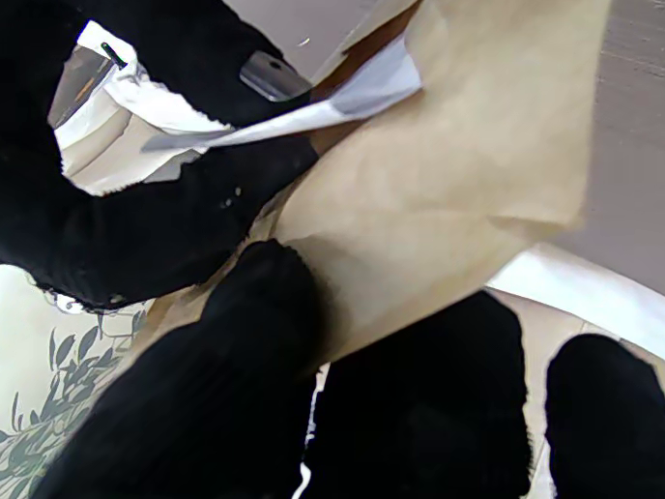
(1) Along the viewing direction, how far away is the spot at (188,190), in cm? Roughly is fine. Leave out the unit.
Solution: 12
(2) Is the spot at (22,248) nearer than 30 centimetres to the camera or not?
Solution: Yes.
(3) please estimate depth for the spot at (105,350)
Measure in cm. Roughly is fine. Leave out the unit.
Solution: 71
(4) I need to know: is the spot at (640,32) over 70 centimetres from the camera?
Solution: No.
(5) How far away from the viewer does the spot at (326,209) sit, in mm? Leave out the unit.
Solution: 120
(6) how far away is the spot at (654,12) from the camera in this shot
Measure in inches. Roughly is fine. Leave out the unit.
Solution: 12
